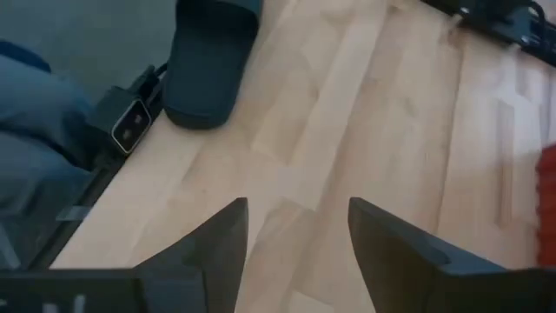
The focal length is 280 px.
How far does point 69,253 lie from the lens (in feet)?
0.770

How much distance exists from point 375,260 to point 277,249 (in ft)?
0.645

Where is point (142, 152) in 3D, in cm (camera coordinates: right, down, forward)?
(-13.1, -0.6, 27.8)

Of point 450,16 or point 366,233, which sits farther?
point 450,16

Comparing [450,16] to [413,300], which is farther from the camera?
[450,16]

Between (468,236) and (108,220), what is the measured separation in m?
0.376

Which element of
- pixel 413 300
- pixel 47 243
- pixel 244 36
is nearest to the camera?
pixel 413 300

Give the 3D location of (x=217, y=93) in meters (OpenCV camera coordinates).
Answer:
(-0.060, -0.067, 0.290)

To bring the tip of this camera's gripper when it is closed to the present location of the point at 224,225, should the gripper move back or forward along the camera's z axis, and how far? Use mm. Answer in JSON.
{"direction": "back", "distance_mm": 30}

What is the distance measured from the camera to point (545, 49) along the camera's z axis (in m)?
0.451

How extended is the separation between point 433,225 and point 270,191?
0.188 meters

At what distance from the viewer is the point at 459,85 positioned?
403mm

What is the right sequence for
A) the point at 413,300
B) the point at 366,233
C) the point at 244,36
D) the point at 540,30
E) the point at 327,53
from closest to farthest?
the point at 413,300 < the point at 366,233 < the point at 244,36 < the point at 327,53 < the point at 540,30

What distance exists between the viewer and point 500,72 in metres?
0.432

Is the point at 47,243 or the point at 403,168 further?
the point at 403,168

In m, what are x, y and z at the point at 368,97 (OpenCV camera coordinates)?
(0.119, -0.078, 0.360)

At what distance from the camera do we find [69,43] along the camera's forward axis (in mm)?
1201

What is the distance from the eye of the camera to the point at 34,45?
3.836ft

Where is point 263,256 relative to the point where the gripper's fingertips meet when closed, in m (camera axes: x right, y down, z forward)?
(-0.022, 0.073, 0.156)

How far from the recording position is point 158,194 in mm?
266

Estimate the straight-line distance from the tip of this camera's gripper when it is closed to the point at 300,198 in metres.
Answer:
0.186

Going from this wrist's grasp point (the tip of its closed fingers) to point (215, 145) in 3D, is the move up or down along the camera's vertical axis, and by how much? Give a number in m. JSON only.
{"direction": "up", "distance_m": 0.032}

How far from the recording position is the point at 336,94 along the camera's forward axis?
352mm

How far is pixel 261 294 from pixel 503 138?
1.250 feet

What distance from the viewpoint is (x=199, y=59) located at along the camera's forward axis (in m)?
0.300

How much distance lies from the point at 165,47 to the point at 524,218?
1374mm

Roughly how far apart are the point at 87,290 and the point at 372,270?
7.6cm
